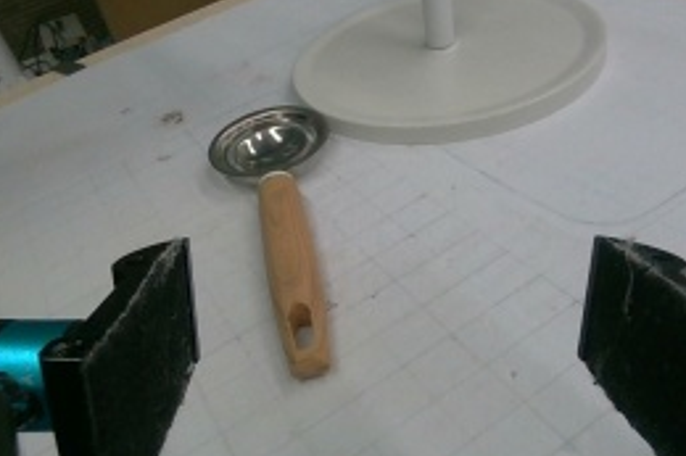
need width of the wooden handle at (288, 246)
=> Looks like 0.8 in.
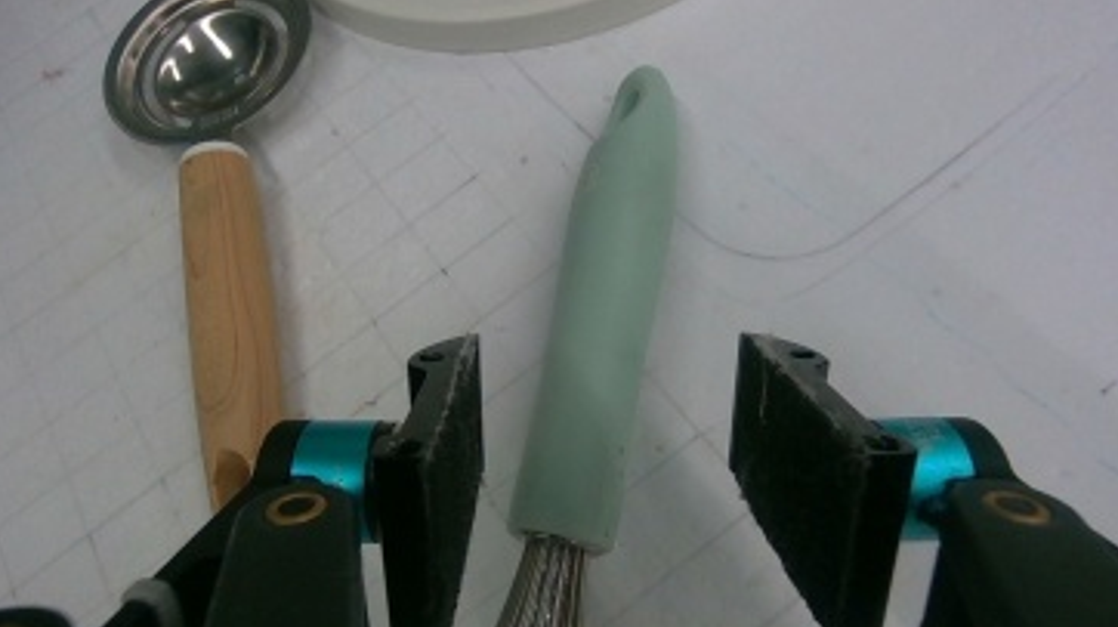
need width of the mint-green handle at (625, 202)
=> Looks like 0.9 in.
